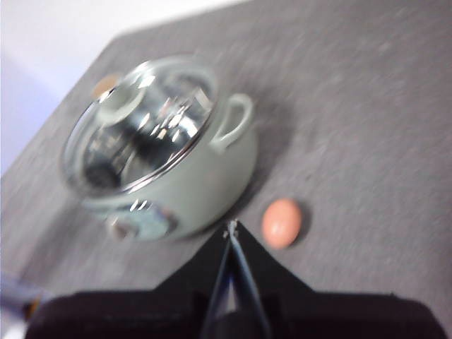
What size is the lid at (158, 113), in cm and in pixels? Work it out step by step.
Physical size ~ 23.6 cm
Edge pixels: (70, 184), (212, 71)
Apparent size = sqrt((212 - 70)**2 + (184 - 71)**2) = 181 px
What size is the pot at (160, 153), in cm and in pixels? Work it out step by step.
Physical size ~ 21.3 cm
Edge pixels: (101, 217), (224, 88)
Apparent size = sqrt((224 - 101)**2 + (217 - 88)**2) = 178 px
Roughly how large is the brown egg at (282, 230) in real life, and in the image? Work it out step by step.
Physical size ~ 5.5 cm
Edge pixels: (282, 199), (282, 248)
Apparent size = 248 - 199 = 49 px
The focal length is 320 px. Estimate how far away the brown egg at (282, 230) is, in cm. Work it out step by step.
Distance = focal length * physical size / apparent size = 320 * 5.5 / 49 = 35.9 cm
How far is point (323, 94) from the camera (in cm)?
48.8
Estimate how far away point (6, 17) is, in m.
1.015
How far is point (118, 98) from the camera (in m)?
0.370
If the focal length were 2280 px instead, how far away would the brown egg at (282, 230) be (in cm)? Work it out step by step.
Distance = focal length * physical size / apparent size = 2280 * 5.5 / 49 = 255.9 cm
